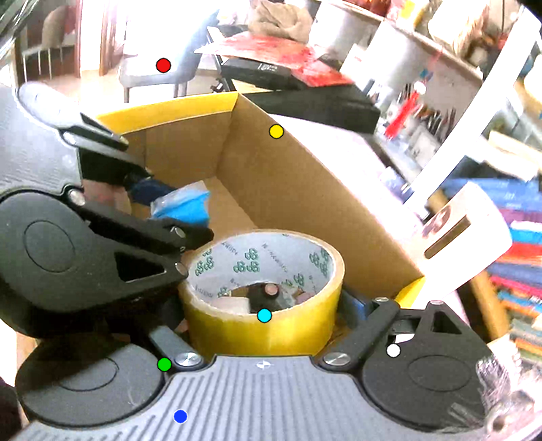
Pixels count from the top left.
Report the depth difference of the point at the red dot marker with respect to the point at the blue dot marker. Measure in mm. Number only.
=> 1185
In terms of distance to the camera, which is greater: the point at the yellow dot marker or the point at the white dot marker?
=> point at the yellow dot marker
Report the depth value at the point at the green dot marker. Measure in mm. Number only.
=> 56
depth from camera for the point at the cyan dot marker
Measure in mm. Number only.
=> 86
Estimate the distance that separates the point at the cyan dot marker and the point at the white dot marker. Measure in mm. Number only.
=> 46
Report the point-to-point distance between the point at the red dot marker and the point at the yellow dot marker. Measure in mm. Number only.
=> 1482
